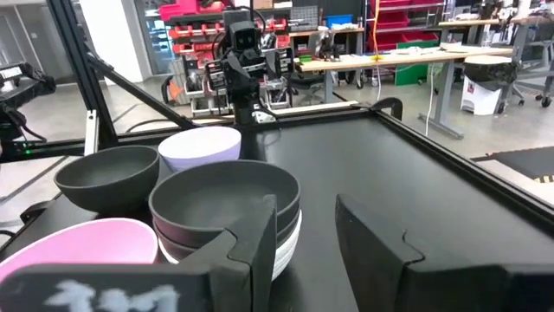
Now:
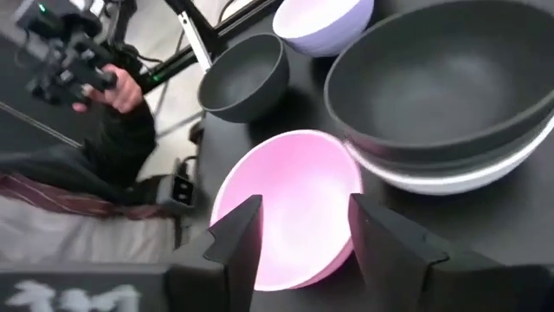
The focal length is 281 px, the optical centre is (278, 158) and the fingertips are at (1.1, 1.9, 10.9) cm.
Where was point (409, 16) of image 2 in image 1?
[241, 162]
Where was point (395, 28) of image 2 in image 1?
[229, 166]
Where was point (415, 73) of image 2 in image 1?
[228, 198]
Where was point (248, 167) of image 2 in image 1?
[59, 241]
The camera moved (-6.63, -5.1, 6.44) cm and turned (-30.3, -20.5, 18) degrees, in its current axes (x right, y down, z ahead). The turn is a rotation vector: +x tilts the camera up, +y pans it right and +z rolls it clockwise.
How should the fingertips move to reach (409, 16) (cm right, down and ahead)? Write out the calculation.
In image 1: (241, 162)
Lens distortion: small
Without the rotation = (241, 162) rotated by (30.3, 20.5, -18) degrees = (322, -5)
Disparity in x = 322 - 409 = -87 px
Pixels from centre = 322 - 278 = 44 px
Depth = (focal length * move right - pixels from centre * move ahead) / disparity = (281 * (-6.63) - 44 * 6.44) / (-87) = (-1863.03 - 283.36) / (-87) = -2146.39 / (-87) = 24.7 cm
Right of the camera ~ 11.7 cm
Down from the camera ~ -12.7 cm
From the fingertips = (right, down, depth) - fingertips = (11.7, -12.7, 24.7) - (1.1, 1.9, 10.9) = (10.6, -14.6, 13.8) cm
If I closed now, would that point be between the fingertips? no
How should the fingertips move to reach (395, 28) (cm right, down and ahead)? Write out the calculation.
In image 1: (229, 166)
Lens distortion: small
Without the rotation = (229, 166) rotated by (30.3, 20.5, -18) degrees = (311, 6)
Disparity in x = 311 - 395 = -84 px
Pixels from centre = 311 - 278 = 33 px
Depth = (focal length * move right - pixels from centre * move ahead) / disparity = (281 * (-6.63) - 33 * 6.44) / (-84) = (-1863.03 - 212.52) / (-84) = -2075.55 / (-84) = 24.7 cm
Right of the camera ~ 10.4 cm
Down from the camera ~ -11.5 cm
From the fingertips = (right, down, depth) - fingertips = (10.4, -11.5, 24.7) - (1.1, 1.9, 10.9) = (9.3, -13.4, 13.8) cm
If I closed now, would that point be between the fingertips? no
